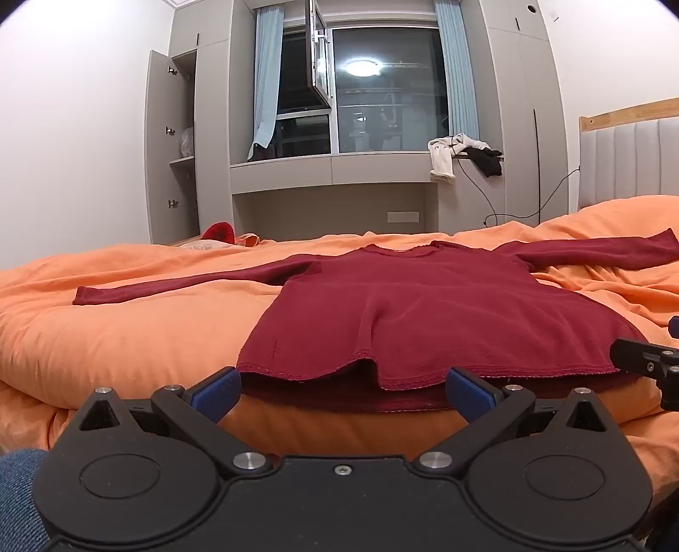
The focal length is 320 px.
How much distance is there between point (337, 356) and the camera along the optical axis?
0.214 meters

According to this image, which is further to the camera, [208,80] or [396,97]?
[396,97]

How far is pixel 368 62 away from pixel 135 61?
1.980 meters

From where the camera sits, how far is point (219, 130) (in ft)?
6.070

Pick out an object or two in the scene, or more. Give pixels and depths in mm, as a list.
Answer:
- orange duvet [127,340]: 244 mm

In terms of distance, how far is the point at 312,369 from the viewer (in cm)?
20.3

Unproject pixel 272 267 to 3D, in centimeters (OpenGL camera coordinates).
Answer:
(-11.9, 4.2, -52.9)

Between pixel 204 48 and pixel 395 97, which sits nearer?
pixel 204 48

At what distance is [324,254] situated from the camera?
2.337ft

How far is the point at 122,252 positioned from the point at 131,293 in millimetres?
265

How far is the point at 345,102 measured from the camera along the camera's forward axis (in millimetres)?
2460

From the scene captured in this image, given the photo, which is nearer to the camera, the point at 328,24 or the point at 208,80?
the point at 208,80

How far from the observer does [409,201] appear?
7.894ft

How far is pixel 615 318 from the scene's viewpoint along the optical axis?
24.5 centimetres

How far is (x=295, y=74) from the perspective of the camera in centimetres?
228.7

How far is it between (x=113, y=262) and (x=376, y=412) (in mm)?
661

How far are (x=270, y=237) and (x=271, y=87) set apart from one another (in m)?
1.255

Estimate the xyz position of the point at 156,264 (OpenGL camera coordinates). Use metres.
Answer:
(-0.407, 0.061, -0.606)
